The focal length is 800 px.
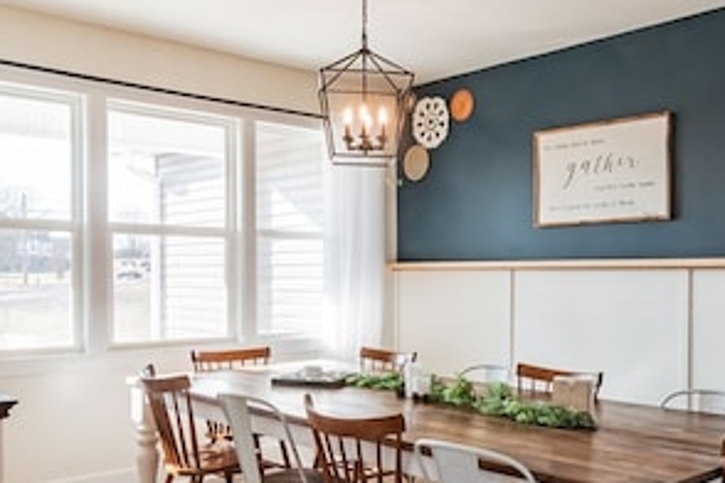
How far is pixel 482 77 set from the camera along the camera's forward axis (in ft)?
18.1

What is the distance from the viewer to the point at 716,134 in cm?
418

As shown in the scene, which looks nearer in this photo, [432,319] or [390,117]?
[390,117]

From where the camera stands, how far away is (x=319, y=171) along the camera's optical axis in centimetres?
558

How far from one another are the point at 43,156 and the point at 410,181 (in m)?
2.58

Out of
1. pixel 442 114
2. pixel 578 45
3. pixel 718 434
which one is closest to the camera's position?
pixel 718 434

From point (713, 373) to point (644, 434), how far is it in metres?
1.68

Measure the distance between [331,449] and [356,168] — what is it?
3.17 m

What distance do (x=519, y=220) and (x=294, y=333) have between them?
5.57ft

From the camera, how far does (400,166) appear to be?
6051 mm

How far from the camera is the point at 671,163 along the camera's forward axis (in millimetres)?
4371

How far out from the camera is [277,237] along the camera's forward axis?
17.6 ft

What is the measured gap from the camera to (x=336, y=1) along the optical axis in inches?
163

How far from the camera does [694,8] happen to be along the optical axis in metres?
4.14

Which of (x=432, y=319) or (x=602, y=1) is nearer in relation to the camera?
(x=602, y=1)

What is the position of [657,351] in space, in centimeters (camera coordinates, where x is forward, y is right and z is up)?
(415, 159, -59)

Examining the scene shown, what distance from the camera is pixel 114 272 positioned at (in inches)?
184

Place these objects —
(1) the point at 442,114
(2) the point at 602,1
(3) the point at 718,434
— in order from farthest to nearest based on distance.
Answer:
(1) the point at 442,114
(2) the point at 602,1
(3) the point at 718,434

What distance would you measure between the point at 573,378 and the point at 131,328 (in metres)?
2.74

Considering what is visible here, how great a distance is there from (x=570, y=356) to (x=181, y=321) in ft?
7.76

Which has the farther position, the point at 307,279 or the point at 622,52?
the point at 307,279

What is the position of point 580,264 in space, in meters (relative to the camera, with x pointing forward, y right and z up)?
(4.54, 1.27, -0.14)

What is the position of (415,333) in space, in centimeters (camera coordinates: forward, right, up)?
(568, 39, -67)
